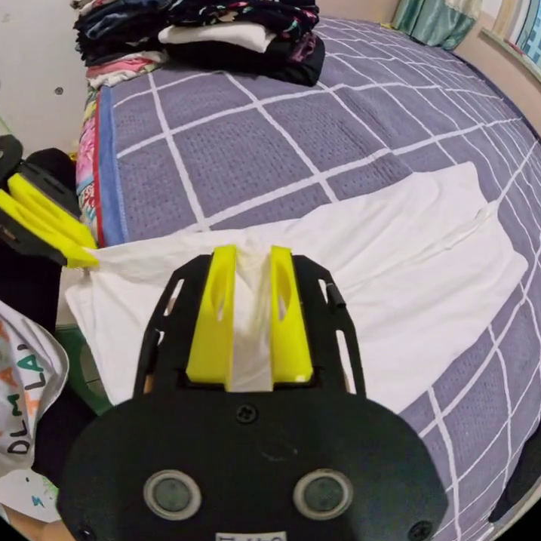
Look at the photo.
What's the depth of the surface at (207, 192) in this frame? 12.5 inches.
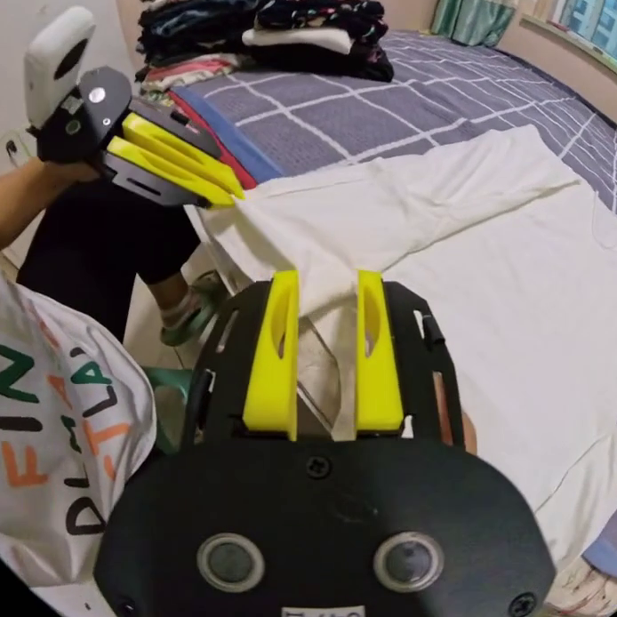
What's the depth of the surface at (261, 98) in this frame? 18.6 inches.
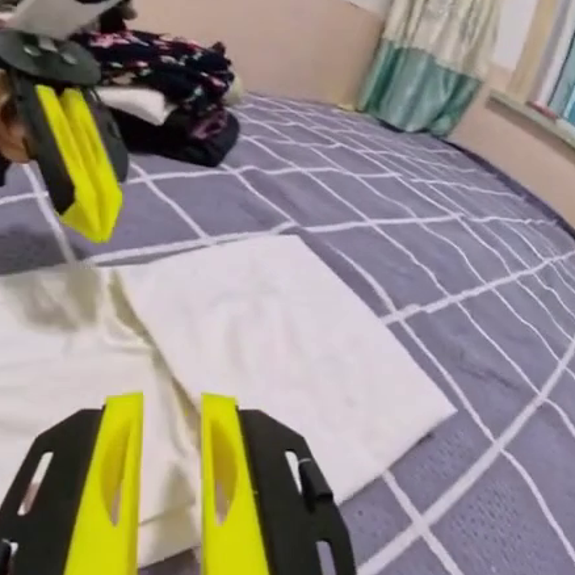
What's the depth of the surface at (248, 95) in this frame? 73.6 inches.
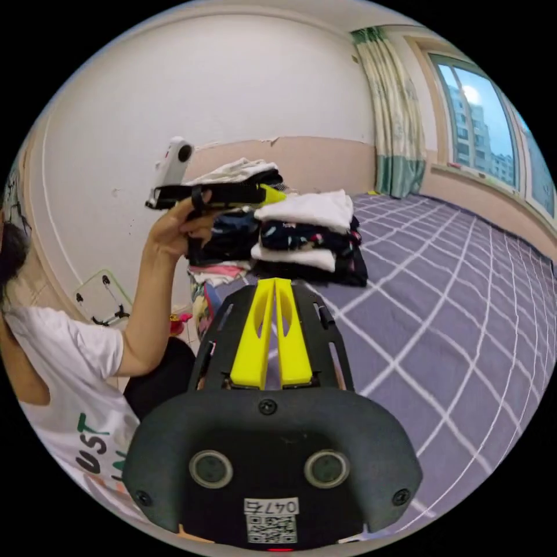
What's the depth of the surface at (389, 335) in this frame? 16.1 inches.
